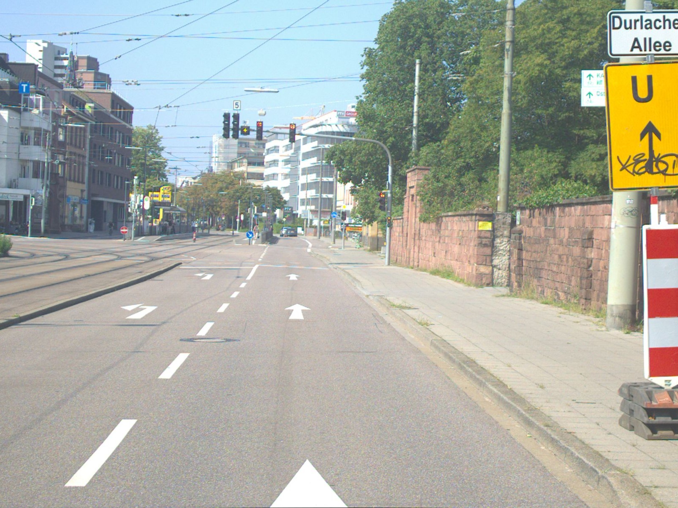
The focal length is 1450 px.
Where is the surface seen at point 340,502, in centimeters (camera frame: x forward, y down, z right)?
(795, 135, 1)

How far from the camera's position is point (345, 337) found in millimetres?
20331

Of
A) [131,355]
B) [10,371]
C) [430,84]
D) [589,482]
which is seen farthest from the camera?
[430,84]

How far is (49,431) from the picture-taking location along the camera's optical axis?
34.8 feet

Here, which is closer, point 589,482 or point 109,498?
point 109,498

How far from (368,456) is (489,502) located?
1721 mm

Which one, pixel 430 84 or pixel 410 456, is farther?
pixel 430 84

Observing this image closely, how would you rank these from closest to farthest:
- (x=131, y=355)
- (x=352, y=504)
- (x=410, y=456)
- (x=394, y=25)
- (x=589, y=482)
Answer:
(x=352, y=504) → (x=589, y=482) → (x=410, y=456) → (x=131, y=355) → (x=394, y=25)

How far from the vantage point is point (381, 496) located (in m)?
8.20

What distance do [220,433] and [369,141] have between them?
5132 cm

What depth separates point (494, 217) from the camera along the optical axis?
37257mm

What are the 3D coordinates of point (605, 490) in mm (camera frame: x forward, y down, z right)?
(8398, 1356, 1538)

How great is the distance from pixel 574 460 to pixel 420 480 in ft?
4.13

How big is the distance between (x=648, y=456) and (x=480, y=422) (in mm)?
2235

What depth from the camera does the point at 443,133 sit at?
7354 centimetres

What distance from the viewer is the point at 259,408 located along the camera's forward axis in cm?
1205

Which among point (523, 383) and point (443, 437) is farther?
point (523, 383)

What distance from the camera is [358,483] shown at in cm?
859

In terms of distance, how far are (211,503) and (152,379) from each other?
662 cm

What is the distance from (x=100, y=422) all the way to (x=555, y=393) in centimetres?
409

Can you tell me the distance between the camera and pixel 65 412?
11696 millimetres

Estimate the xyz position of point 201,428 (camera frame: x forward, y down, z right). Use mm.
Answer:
(10807, 1293, -1027)

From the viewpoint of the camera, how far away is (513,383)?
13.4 meters
